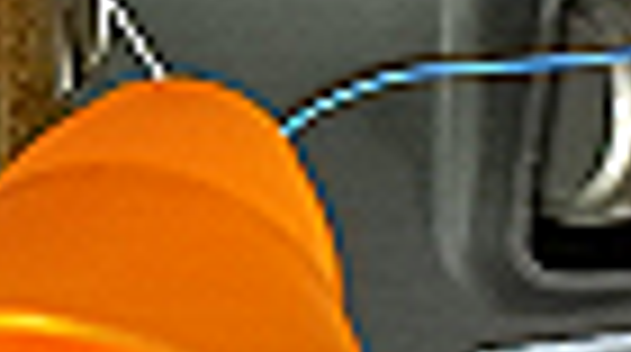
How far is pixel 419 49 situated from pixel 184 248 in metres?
0.347

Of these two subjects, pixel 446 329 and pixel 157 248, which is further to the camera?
pixel 446 329

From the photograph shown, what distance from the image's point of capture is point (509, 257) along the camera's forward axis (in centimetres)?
49.6

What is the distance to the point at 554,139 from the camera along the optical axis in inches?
17.49

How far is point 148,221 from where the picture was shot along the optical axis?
0.409 feet

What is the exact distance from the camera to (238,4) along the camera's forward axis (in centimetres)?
42.2

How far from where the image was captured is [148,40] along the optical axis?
41.6 centimetres

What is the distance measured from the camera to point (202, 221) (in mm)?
129

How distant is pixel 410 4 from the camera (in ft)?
1.456

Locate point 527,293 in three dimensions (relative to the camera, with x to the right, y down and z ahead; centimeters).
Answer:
(12.5, 6.9, 53.1)

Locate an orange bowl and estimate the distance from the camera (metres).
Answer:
(112, 320), 0.101 metres

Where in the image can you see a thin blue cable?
[563, 58]

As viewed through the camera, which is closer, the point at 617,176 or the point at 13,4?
the point at 617,176

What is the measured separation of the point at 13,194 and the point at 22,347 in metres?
0.032

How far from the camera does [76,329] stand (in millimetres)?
99

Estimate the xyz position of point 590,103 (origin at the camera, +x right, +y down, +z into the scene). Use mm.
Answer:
(131, -36, 420)

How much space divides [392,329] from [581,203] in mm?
126

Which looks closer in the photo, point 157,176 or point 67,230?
point 67,230

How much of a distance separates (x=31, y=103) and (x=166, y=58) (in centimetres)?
32.5
